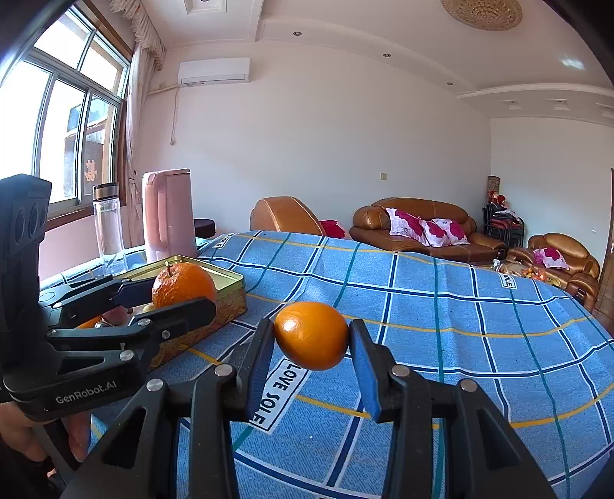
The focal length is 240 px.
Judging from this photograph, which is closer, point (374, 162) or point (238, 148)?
point (238, 148)

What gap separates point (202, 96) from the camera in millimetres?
1883

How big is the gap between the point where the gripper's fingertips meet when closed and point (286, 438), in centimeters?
10.4

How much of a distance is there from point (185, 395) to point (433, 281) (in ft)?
1.267

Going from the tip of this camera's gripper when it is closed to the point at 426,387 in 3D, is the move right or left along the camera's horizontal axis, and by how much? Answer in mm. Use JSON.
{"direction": "right", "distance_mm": 39}

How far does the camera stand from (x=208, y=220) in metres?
2.133

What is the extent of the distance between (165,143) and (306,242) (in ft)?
8.138

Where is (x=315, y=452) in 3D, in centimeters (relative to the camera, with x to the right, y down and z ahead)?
(0.4, 14.2, 13.6)

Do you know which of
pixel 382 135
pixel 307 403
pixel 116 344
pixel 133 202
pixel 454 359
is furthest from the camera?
pixel 382 135

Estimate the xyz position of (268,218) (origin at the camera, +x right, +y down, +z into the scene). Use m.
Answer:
(-0.262, -0.291, 1.477)

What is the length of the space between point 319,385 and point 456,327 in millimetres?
212

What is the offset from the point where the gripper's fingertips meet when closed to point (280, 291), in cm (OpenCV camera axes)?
(-5.1, 0.9, 26.5)

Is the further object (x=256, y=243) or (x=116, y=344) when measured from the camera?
(x=256, y=243)

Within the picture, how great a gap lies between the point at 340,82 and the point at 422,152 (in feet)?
4.803

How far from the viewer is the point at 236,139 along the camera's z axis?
218.3 centimetres

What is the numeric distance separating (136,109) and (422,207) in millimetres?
3447

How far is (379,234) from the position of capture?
91.83 inches

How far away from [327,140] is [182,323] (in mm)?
2755

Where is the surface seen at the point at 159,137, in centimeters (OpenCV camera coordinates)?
(-163.8, -137.7, 190.6)

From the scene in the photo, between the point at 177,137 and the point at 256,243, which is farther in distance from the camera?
the point at 177,137

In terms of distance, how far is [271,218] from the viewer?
1.441 metres

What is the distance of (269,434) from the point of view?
0.150 m

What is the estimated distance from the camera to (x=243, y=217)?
249.5cm

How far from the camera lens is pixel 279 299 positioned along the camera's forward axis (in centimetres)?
37.2

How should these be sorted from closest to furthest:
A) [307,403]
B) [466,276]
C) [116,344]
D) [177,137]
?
1. [116,344]
2. [307,403]
3. [466,276]
4. [177,137]

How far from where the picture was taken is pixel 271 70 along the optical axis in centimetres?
196.3

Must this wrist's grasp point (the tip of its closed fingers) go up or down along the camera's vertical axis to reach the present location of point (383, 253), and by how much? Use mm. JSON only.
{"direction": "up", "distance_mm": 56}
